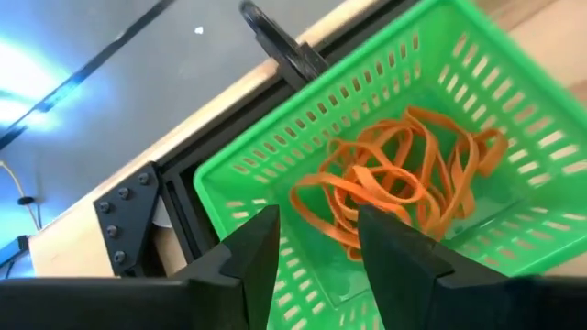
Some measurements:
How far are you from the green basket at (459, 55)? Measure from the fingertips. (Unit: mm) -> My estimate: 103 millimeters.
